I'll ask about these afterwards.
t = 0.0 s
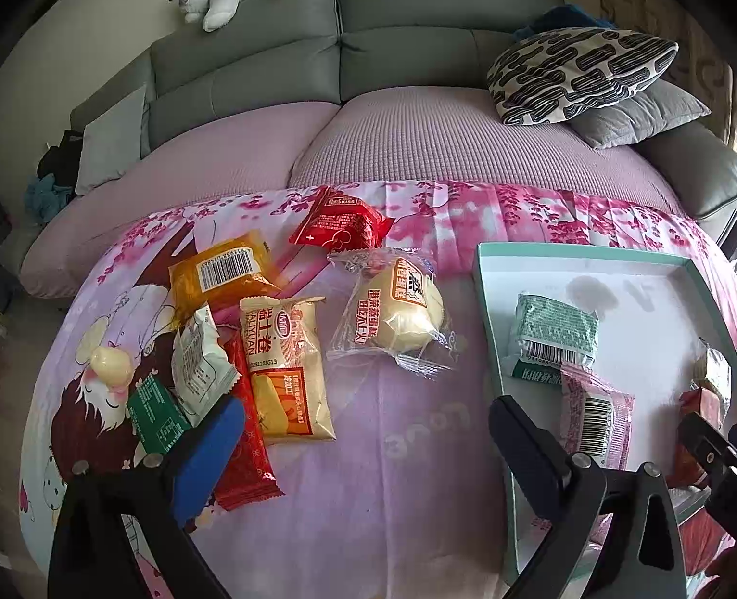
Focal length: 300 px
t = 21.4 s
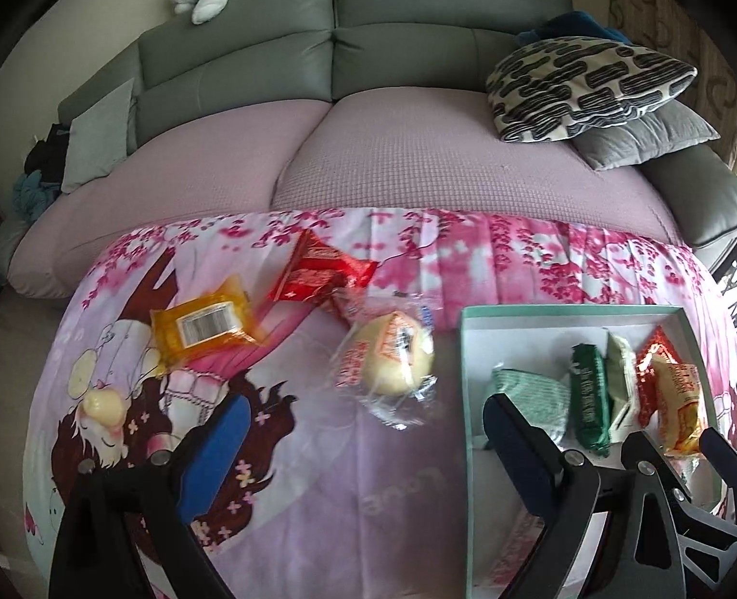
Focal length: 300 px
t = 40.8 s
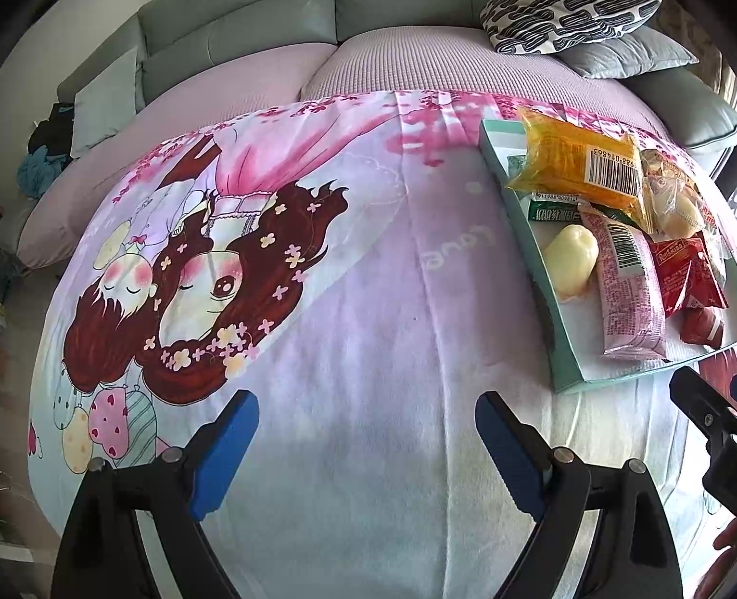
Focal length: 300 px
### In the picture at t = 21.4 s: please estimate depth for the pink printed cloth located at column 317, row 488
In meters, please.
Its depth is about 0.170 m.

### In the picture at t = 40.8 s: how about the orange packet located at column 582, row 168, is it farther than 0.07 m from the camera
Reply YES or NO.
YES.

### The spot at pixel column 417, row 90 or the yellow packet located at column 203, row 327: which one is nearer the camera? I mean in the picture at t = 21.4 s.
Should be the yellow packet located at column 203, row 327.

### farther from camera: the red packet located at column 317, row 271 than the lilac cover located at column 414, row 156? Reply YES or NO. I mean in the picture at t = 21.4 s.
NO.

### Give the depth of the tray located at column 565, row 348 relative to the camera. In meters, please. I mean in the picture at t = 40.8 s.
Estimated at 0.123 m.

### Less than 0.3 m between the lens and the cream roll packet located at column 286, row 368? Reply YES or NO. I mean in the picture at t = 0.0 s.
YES.

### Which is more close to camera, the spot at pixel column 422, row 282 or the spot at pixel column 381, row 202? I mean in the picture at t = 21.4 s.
The spot at pixel column 422, row 282 is closer to the camera.

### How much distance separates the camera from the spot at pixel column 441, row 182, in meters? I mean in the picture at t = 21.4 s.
The depth is 0.357 m.

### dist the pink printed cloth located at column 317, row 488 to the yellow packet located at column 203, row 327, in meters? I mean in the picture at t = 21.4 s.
approx 0.147 m

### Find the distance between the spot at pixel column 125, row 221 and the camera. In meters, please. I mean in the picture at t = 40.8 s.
I'd say 0.257 m.

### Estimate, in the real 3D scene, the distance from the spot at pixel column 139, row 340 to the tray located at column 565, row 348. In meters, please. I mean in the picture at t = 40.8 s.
Approximately 0.295 m.

